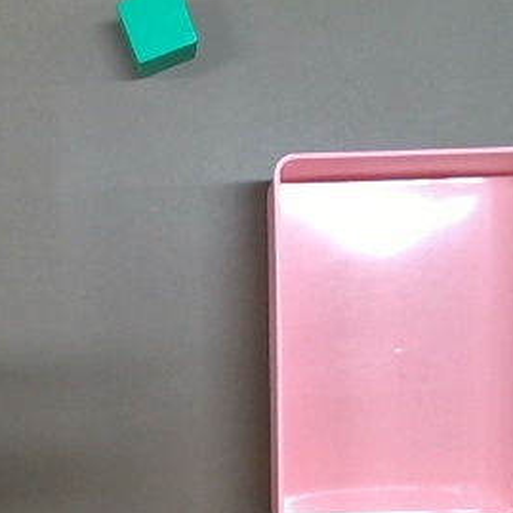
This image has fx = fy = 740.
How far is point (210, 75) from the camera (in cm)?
61.7
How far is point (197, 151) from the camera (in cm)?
62.6
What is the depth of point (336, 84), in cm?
61.5
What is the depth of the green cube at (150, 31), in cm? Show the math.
Real size ~ 4.9 cm
Edge pixels: (128, 40), (189, 17)
Apparent size = sqrt((189 - 128)**2 + (40 - 17)**2) = 65 px
Distance from the camera = focal length * real size / apparent size = 740 * 4.9 / 65 = 55.8 cm
